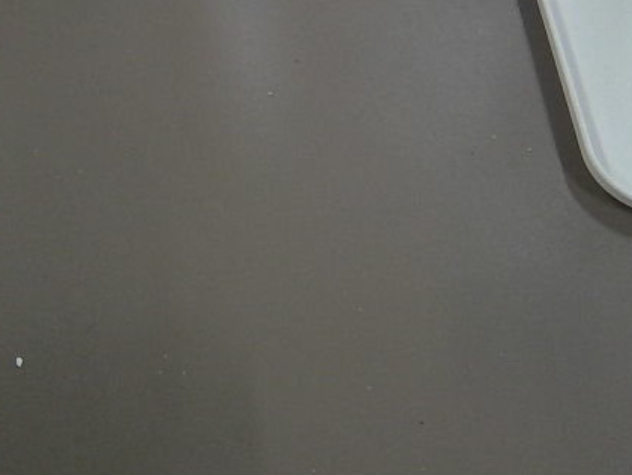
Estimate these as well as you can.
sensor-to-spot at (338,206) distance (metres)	0.310
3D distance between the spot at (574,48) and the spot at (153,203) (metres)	0.225
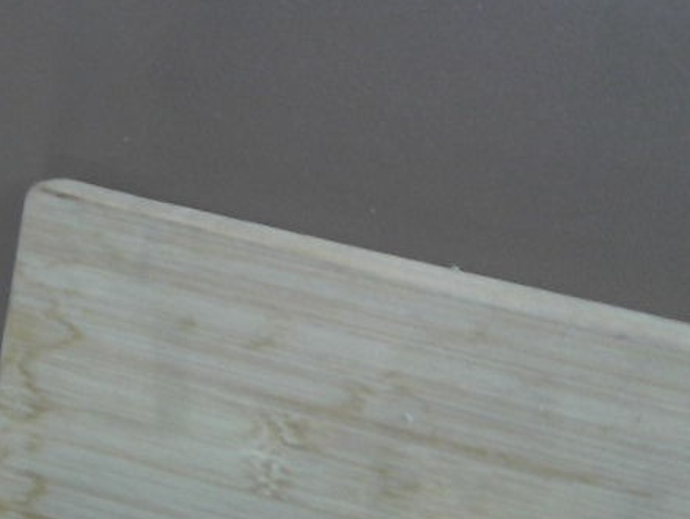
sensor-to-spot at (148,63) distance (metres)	0.183
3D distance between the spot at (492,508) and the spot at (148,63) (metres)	0.140
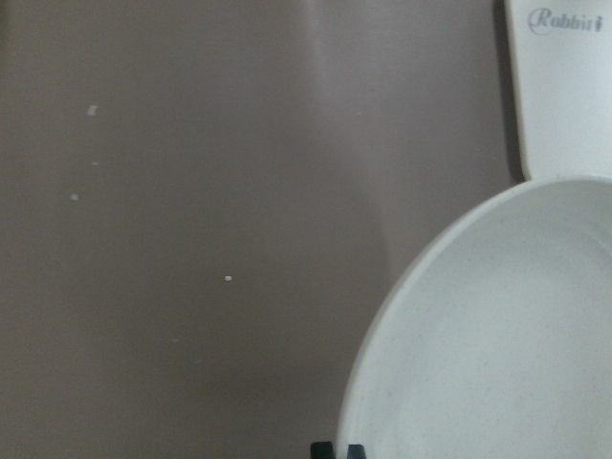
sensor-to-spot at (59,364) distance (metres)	0.277
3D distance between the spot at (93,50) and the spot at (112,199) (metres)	0.105
